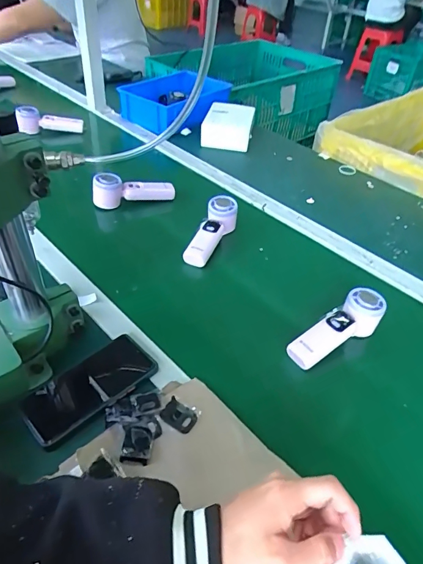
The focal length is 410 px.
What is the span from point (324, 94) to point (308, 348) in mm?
1309

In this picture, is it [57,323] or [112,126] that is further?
[112,126]

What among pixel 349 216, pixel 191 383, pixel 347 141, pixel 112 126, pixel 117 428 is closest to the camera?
pixel 117 428

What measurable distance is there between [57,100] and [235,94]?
1.814 ft

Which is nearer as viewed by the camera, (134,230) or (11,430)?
(11,430)

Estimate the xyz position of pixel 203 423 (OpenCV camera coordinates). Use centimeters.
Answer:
(-0.9, 16.6, 48.2)

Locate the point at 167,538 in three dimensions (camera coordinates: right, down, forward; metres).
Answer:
(-0.034, 0.199, 0.319)

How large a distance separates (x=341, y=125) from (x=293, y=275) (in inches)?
24.45

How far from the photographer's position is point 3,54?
154.1 centimetres

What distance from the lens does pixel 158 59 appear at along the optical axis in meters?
1.394

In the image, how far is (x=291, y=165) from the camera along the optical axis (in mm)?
1032

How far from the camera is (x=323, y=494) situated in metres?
0.325

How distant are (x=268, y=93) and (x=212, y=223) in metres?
0.820

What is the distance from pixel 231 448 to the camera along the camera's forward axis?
0.476 metres

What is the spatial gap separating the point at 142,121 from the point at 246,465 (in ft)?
3.165

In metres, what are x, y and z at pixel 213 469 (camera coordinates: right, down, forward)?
(0.002, 0.215, 0.470)

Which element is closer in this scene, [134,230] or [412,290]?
[412,290]

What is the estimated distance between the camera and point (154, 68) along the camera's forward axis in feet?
4.596

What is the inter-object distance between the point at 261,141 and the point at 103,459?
89.1cm

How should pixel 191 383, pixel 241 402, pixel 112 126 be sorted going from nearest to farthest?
1. pixel 191 383
2. pixel 241 402
3. pixel 112 126

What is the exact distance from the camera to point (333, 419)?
67.9cm

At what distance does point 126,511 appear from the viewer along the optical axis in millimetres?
329

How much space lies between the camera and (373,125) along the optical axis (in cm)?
116.8
